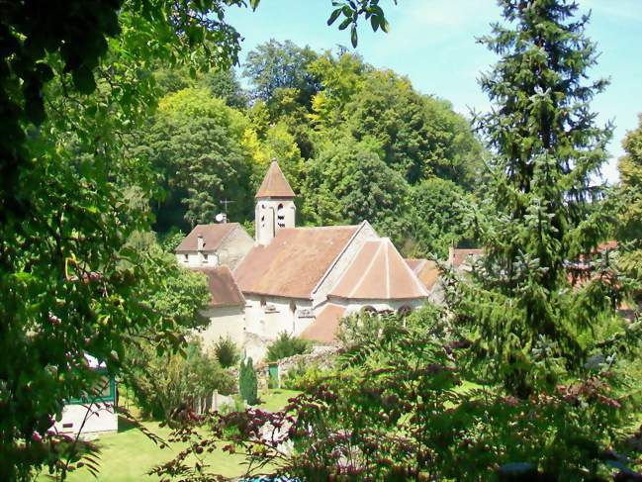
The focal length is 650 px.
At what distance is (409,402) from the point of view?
574cm

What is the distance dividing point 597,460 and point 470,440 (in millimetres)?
1225

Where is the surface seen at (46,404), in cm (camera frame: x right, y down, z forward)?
(-149, 89, 353)

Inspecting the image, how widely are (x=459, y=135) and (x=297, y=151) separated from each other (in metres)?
17.2

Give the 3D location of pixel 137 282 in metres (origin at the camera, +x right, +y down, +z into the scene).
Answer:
(-1.44, 0.33, 5.11)

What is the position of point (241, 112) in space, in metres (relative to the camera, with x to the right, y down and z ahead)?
(-8.23, -13.38, 67.44)

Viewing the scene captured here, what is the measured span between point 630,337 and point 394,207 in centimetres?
4325

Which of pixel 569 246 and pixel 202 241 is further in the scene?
pixel 202 241

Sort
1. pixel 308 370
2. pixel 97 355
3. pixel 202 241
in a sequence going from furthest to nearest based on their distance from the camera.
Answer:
1. pixel 202 241
2. pixel 308 370
3. pixel 97 355

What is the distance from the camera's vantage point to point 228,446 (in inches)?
218

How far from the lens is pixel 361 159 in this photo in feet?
171

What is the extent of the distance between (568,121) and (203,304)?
64.0ft

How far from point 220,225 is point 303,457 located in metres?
39.3

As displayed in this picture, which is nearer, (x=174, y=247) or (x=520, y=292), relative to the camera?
(x=520, y=292)

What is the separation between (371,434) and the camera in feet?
19.2

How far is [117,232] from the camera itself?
536 cm

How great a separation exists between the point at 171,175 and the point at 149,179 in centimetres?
4719

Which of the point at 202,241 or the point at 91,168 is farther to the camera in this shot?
the point at 202,241

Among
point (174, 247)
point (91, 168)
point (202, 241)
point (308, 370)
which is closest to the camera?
point (91, 168)

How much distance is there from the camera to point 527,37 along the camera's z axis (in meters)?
12.2

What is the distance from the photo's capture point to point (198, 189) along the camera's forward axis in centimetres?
5238

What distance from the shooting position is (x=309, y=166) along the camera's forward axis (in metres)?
56.9

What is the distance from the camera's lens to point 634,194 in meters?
11.4
